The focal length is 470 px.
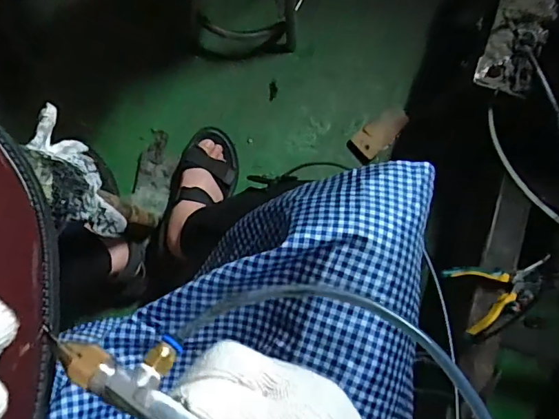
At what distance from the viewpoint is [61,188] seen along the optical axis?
38.5 centimetres

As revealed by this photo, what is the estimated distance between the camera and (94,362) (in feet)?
0.648

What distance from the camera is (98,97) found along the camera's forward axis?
3.024ft

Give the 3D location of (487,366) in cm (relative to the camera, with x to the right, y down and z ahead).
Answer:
(32.1, 24.2, 73.2)

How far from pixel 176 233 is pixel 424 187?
40.9 centimetres

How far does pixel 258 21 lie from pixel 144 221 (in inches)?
20.63

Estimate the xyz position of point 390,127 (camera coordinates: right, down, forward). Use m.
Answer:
(0.216, -0.159, 0.922)

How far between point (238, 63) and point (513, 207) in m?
0.581

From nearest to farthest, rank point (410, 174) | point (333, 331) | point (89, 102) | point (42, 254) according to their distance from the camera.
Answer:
point (42, 254) < point (333, 331) < point (410, 174) < point (89, 102)

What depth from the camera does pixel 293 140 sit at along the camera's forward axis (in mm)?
947

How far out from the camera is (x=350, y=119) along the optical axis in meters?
0.947

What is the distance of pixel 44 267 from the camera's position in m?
0.220

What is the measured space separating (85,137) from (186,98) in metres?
0.209

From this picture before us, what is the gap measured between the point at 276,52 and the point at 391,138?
0.286m

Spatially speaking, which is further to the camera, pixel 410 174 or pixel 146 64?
pixel 146 64

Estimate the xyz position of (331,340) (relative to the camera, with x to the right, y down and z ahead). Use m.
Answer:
(0.045, 0.113, 0.405)

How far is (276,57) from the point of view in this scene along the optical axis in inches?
37.41

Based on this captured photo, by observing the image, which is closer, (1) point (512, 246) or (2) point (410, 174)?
(2) point (410, 174)

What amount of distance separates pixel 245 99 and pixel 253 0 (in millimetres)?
232

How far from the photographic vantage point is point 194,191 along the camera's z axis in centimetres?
79.9

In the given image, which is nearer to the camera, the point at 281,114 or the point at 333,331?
the point at 333,331

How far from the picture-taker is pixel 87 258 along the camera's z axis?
0.665 metres

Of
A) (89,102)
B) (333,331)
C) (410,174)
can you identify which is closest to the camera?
(333,331)
